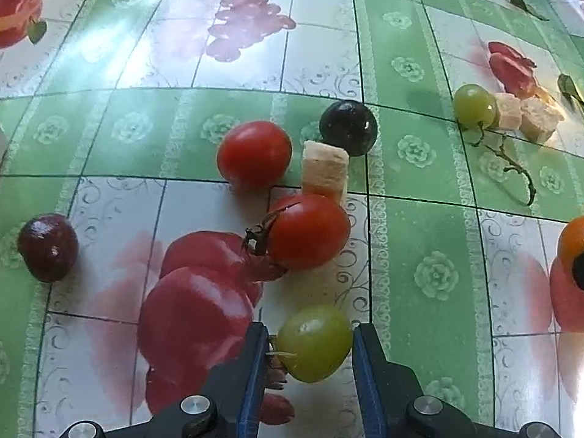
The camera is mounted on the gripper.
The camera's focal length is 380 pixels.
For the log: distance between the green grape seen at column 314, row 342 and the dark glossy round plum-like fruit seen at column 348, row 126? 10.2 cm.
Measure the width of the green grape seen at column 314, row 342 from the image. 2.5 cm.
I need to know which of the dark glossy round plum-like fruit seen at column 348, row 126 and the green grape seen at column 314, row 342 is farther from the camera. The dark glossy round plum-like fruit.
